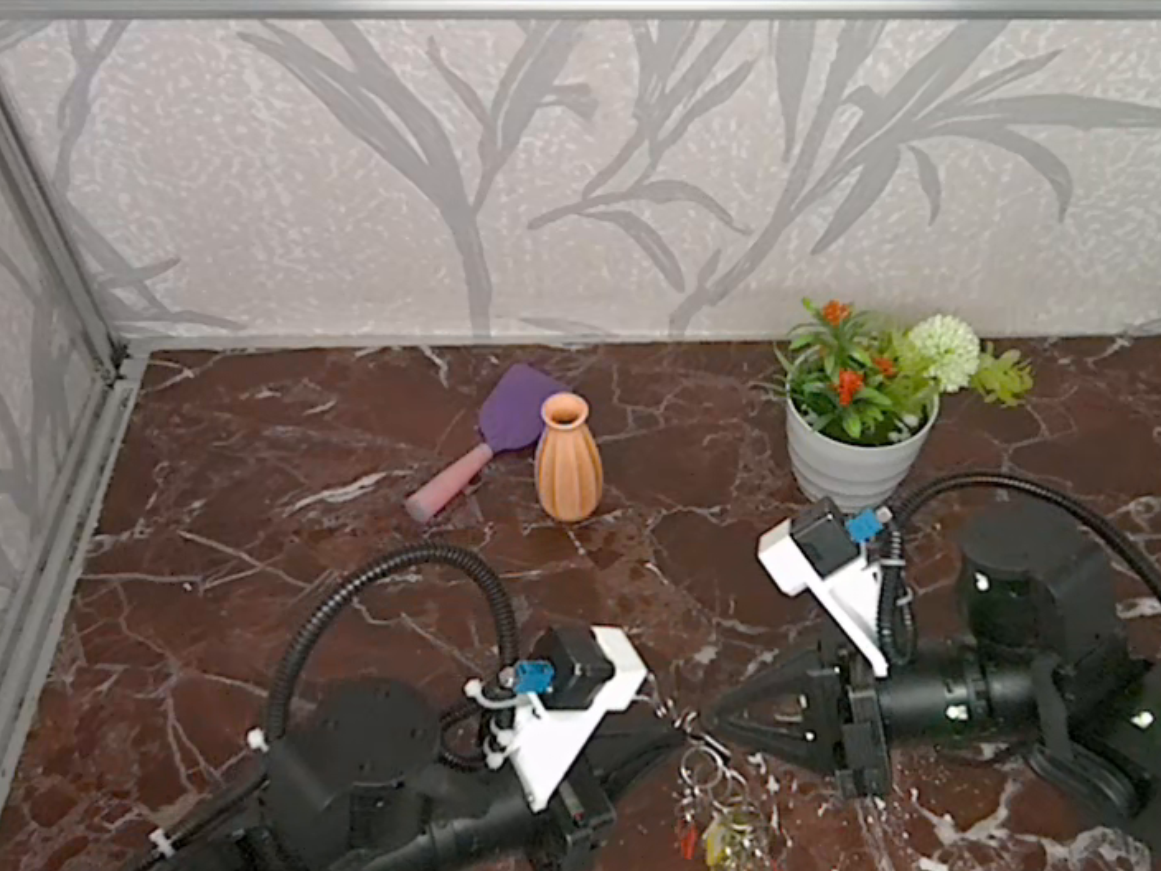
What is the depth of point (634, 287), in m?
1.220
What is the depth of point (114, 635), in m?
1.021
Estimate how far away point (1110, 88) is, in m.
1.058
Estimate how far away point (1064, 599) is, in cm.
56.6
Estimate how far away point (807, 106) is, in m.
1.068
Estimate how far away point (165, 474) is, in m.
1.132
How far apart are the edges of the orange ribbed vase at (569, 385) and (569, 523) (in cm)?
12.7
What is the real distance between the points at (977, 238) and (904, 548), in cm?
63.9
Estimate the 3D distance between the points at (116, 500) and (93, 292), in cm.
22.3
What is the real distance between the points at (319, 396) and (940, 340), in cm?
59.4
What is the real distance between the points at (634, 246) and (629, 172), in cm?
8.5
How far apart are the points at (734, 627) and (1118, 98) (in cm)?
57.2
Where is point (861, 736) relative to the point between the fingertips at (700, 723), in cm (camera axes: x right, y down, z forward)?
7.9, -0.6, -5.9
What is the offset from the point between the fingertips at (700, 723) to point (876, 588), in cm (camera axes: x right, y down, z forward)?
9.1, -8.0, -3.9
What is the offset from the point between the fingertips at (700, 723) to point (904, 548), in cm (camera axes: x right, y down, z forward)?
10.5, -10.1, -4.1
